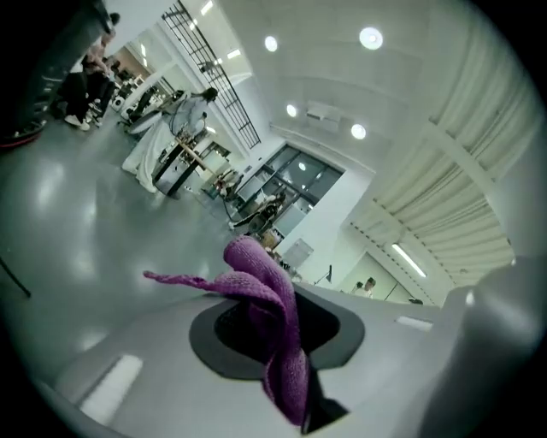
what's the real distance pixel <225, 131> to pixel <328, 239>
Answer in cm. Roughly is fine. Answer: 558 cm
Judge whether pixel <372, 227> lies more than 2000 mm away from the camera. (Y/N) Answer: Y
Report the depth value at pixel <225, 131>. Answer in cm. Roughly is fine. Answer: 446 cm
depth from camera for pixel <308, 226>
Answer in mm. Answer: 4165 mm
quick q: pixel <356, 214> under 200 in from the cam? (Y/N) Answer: Y
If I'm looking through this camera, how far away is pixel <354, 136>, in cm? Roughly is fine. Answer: 347 cm
